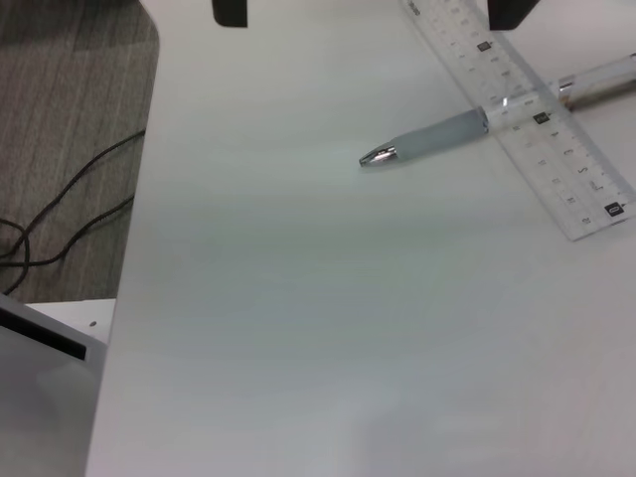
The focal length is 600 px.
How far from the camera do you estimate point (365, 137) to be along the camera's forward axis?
0.896 feet

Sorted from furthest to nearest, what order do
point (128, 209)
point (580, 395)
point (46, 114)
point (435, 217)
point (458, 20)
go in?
point (46, 114) → point (128, 209) → point (458, 20) → point (435, 217) → point (580, 395)

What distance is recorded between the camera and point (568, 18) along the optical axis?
0.277 m

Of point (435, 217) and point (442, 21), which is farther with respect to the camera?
point (442, 21)

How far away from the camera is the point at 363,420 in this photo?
0.221 metres

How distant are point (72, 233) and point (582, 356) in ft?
3.650

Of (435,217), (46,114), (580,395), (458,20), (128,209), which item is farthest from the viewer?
(46,114)

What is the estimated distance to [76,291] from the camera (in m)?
1.106

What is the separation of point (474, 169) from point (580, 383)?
94 mm

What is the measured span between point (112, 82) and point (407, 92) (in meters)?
1.178

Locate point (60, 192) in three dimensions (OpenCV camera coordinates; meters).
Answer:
(-0.529, -0.095, 1.214)

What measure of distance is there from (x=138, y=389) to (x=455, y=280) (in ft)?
0.441

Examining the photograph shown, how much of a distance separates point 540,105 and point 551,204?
1.81 inches

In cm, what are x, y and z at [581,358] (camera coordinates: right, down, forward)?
(9.0, 4.2, 21.4)

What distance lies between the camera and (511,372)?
217 millimetres

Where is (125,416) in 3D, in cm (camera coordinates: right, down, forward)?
(-7.9, 7.0, 24.1)

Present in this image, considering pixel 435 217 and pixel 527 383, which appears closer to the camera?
pixel 527 383

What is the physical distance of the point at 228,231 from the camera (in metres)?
0.267

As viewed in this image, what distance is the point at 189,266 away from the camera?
0.867ft

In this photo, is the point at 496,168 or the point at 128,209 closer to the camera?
the point at 496,168

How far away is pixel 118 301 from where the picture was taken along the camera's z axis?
0.266 metres

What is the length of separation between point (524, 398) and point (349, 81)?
16.3cm

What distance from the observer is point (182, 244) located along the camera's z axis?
0.885ft
